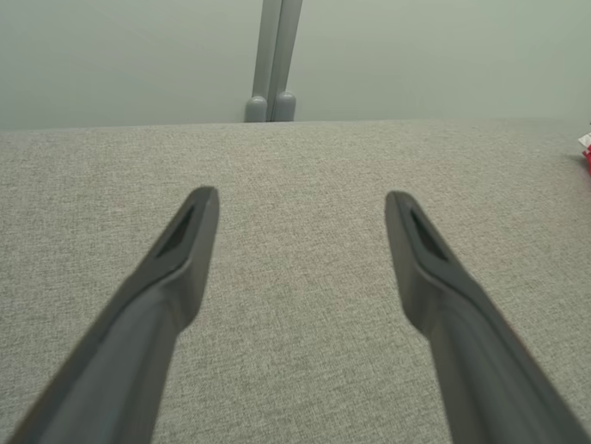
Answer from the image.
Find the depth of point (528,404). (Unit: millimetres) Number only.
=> 64
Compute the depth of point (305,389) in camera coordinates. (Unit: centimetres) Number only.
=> 21
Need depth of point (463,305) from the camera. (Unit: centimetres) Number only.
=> 8
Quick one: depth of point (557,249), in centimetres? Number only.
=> 35
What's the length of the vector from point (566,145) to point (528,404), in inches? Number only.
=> 23
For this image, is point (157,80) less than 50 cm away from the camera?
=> no
